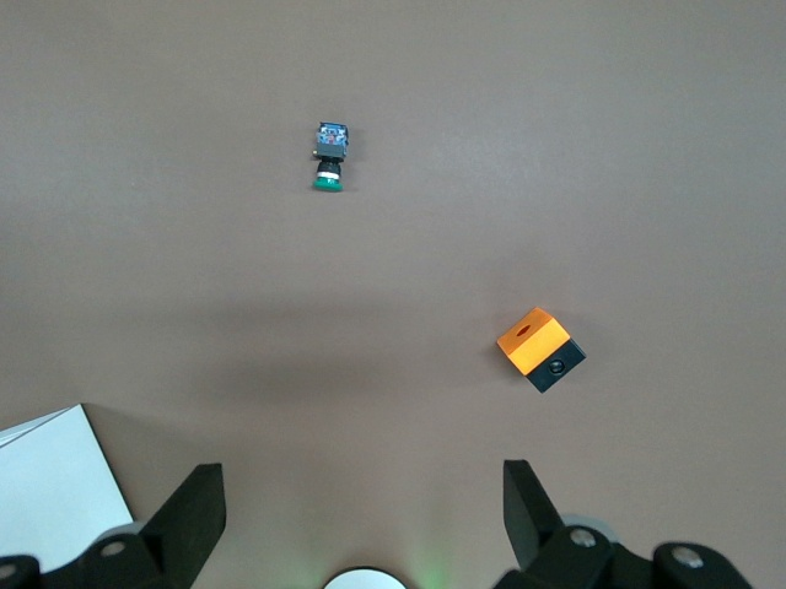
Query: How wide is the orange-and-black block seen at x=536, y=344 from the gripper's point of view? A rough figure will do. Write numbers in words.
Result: nine centimetres
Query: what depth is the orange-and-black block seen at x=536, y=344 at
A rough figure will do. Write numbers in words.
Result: fifty-seven centimetres
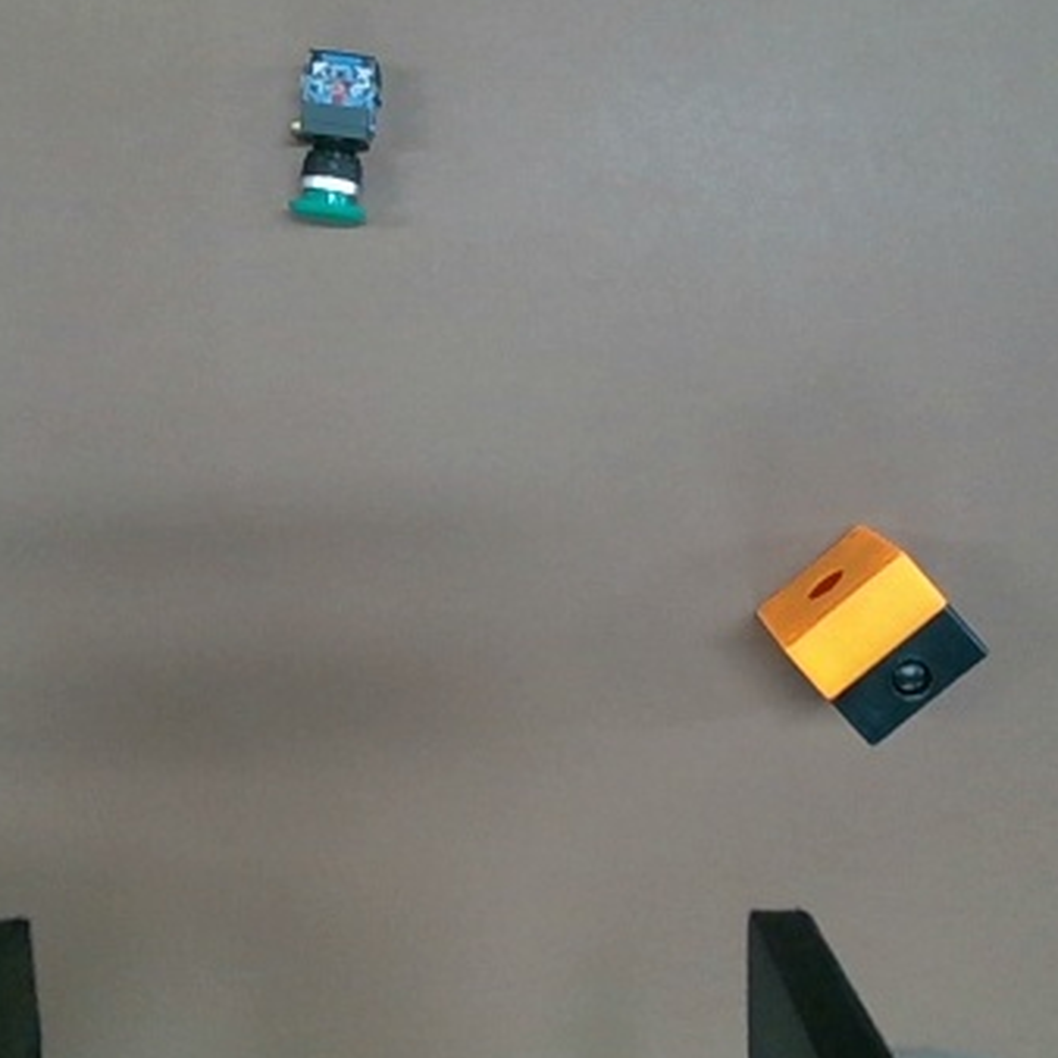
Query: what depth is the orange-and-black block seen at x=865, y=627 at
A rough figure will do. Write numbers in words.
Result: fifty-six centimetres
